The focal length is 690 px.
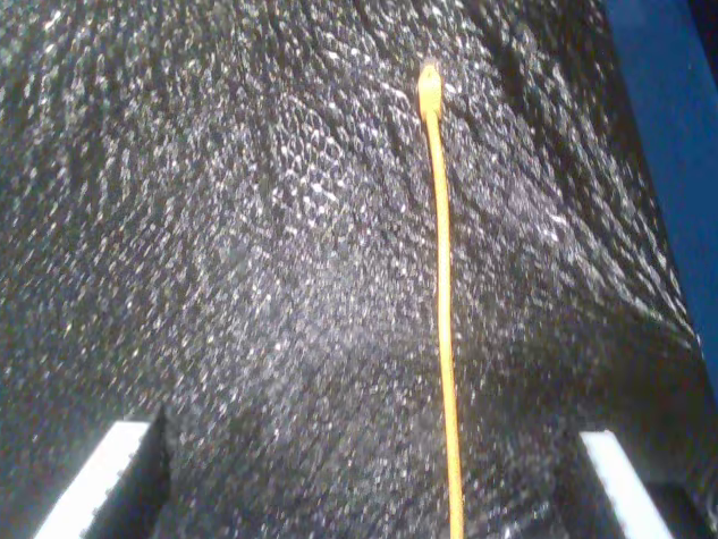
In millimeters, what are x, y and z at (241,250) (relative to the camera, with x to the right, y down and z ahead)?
(-62, -10, 365)

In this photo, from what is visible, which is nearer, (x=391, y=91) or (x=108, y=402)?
(x=108, y=402)

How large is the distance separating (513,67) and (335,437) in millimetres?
226

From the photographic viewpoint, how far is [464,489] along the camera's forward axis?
331 mm

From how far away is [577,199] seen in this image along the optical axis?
0.372 meters

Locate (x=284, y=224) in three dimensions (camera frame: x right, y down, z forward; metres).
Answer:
(-0.040, -0.024, 0.369)

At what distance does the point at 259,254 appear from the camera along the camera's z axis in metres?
0.365

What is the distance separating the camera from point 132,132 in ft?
1.255

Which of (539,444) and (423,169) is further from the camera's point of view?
(423,169)

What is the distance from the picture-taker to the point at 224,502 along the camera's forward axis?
13.02 inches

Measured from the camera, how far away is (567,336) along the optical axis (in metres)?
0.354

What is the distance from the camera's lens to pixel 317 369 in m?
0.349

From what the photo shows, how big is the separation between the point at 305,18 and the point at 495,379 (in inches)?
9.08

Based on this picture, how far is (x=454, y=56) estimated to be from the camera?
0.394 metres

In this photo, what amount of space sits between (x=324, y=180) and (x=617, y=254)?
6.33 inches

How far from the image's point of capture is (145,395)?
0.346 metres

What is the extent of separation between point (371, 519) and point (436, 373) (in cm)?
7.6

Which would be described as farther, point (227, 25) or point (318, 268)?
point (227, 25)

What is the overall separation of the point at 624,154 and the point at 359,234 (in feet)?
0.503

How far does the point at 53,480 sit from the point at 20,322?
0.266ft

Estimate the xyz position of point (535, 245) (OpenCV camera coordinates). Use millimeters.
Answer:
(94, -13, 366)
